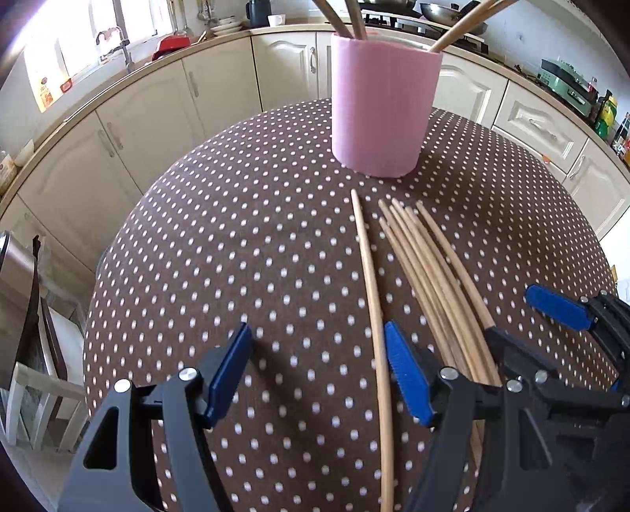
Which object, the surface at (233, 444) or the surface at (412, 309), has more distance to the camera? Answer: surface at (412, 309)
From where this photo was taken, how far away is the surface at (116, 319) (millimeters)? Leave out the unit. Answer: 126
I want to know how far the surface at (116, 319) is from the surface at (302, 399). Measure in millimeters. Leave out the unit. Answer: 139
